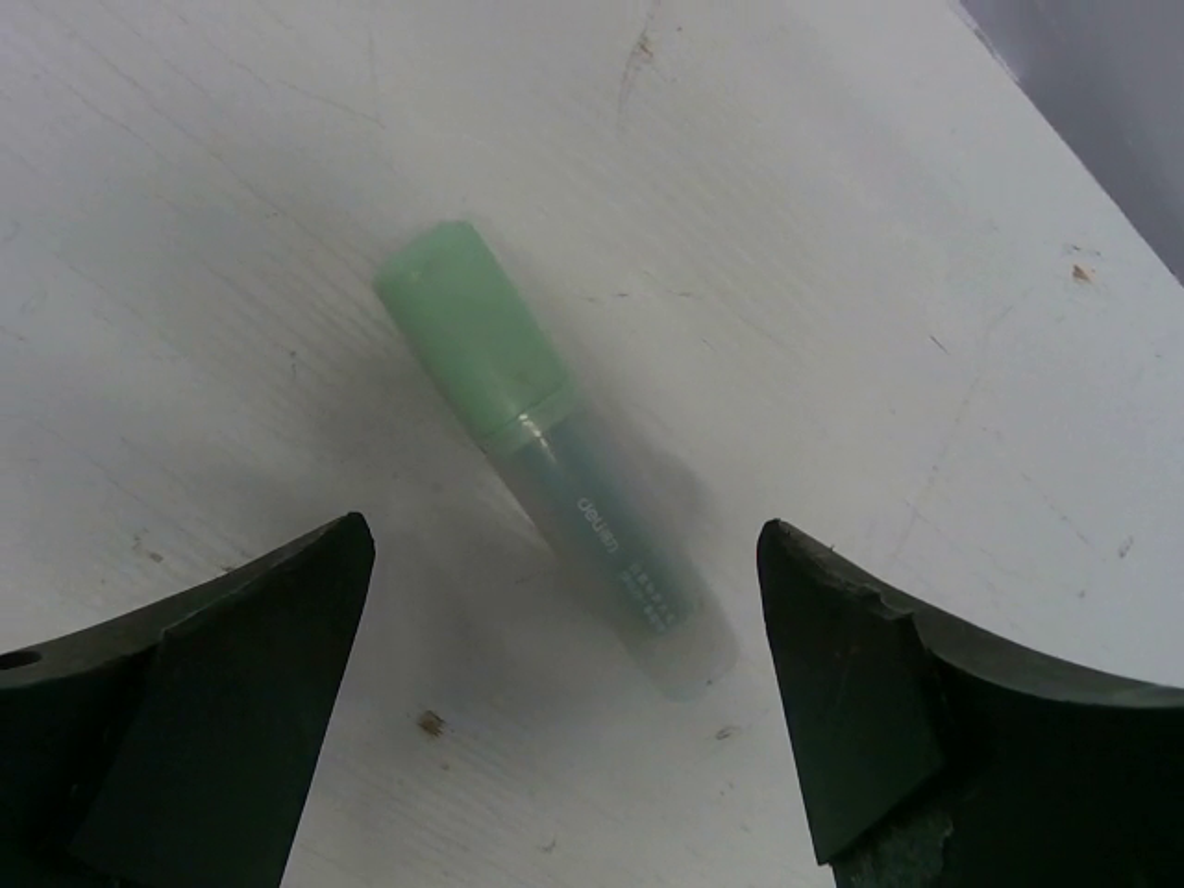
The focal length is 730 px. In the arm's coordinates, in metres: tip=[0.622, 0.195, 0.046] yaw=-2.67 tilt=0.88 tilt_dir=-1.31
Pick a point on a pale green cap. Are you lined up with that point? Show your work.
Pale green cap: at (446, 291)
Going straight down, the gripper lands at: (556, 531)
Gap right in the image ≈ -0.023 m
Gap up in the image ≈ 0.049 m
Image right, in the arm's axes = (cos(yaw), sin(yaw)) = (cos(-2.67), sin(-2.67)) = (-0.891, -0.454)
Image up, in the arm's axes = (-sin(yaw), cos(yaw)) = (0.454, -0.891)
Move = gap right × image right + gap up × image up = -0.023 × (-0.891, -0.454) + 0.049 × (0.454, -0.891) = (0.043, -0.033) m
Goal = tip + move = (0.622, 0.195) + (0.043, -0.033) = (0.665, 0.162) m
Length of the move = √(0.043² + (-0.033)²) = 0.054 m
Lined up (within 0.02 m)? 0.054 ≥ 0.02, so no
